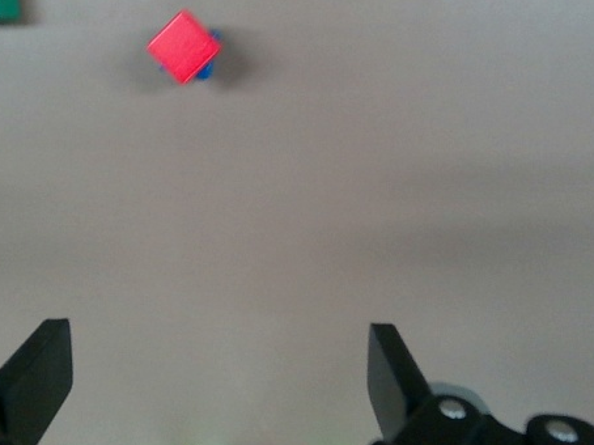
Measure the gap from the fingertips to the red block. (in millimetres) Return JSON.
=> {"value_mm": 343}
